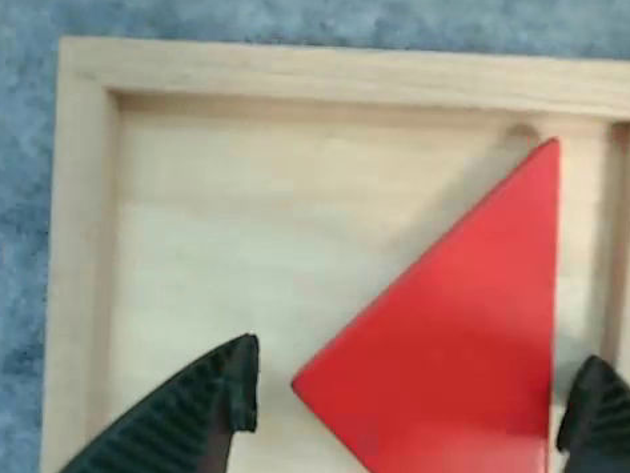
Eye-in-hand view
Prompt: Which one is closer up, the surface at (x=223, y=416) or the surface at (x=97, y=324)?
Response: The surface at (x=223, y=416).

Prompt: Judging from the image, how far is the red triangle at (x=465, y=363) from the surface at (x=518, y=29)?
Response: 2.6 in.

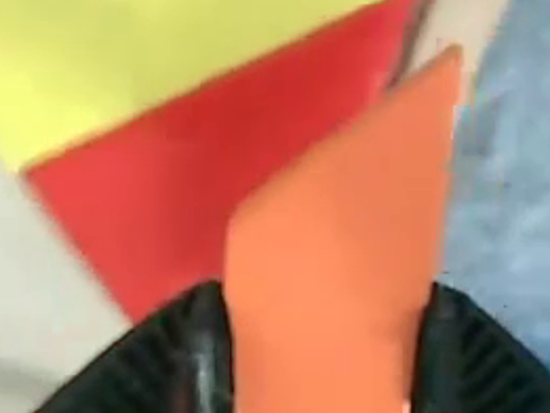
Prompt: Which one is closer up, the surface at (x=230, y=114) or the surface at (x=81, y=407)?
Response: The surface at (x=81, y=407).

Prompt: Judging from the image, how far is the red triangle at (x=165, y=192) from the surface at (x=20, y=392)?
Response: 2.0 in.

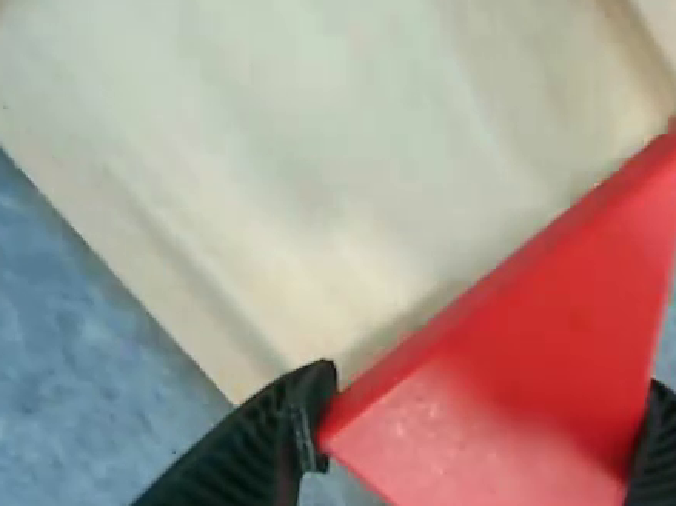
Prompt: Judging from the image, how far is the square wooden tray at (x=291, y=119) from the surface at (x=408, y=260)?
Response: 1.5 in.

